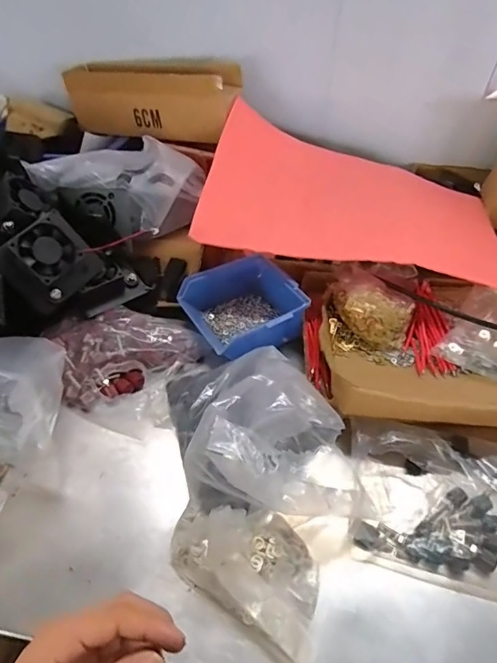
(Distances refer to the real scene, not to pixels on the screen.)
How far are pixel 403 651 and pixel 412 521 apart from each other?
103 millimetres

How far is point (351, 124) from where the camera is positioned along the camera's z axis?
78.8 centimetres

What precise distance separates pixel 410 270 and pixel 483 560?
1.159ft

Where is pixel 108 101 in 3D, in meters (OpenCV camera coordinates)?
(-0.231, -0.380, 0.720)

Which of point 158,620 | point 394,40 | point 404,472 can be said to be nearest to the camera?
point 158,620

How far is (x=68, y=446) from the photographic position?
1.562 feet

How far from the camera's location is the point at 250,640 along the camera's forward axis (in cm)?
36.0

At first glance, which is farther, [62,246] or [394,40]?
[394,40]

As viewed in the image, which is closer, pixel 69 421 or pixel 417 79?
pixel 69 421

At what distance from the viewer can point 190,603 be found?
14.61 inches

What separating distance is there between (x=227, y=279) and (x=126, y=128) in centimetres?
35.6

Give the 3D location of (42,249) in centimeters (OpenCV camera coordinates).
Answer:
(-23.6, -9.4, 50.0)

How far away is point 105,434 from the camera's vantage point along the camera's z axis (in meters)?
0.481

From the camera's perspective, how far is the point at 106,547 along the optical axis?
0.409 meters

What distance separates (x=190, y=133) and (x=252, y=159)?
152 millimetres

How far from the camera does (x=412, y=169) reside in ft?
2.635

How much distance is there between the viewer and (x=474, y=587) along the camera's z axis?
38.4 centimetres

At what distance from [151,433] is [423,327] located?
36.5 cm

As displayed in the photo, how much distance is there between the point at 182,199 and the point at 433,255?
347 mm

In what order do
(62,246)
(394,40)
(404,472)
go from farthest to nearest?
(394,40) > (62,246) > (404,472)

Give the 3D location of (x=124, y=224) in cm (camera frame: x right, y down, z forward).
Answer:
(-16.9, -14.5, 59.3)

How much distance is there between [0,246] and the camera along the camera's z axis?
50.2 cm

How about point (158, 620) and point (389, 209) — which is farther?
point (389, 209)
